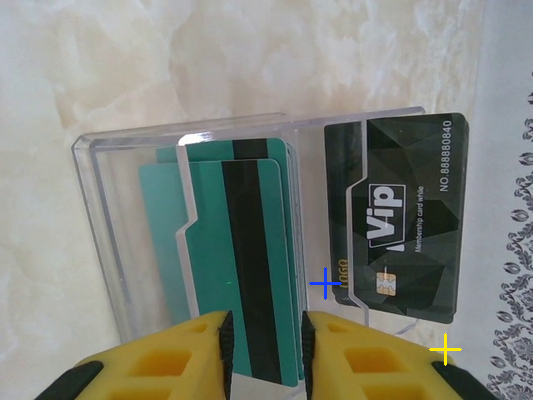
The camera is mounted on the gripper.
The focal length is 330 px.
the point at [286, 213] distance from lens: 10.1 cm
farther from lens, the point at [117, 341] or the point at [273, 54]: the point at [273, 54]
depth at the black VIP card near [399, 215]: 13.8 cm
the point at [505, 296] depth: 36.2 cm
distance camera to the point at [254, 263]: 10.7 cm
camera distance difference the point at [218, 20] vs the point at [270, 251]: 3.2 cm
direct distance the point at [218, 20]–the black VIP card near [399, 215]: 11.2 cm
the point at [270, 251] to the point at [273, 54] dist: 10.2 cm
